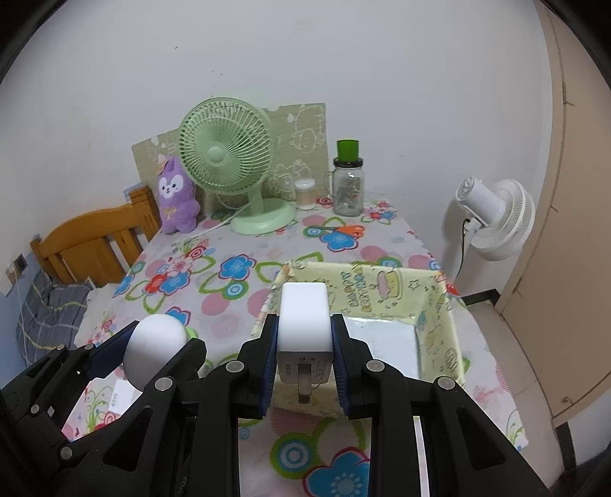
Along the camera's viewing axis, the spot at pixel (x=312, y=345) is 4.0 inches out.
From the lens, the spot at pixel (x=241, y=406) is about 2.5 inches away.
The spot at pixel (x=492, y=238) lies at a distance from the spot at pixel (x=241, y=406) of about 30.6 inches.
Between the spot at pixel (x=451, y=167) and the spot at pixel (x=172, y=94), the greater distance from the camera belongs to the spot at pixel (x=451, y=167).
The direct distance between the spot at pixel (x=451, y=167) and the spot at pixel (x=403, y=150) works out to 8.1 inches.
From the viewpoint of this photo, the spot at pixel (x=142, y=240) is 28.1 inches away.
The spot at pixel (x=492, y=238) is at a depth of 21.6 inches.
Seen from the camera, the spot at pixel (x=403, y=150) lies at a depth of 24.0 inches.
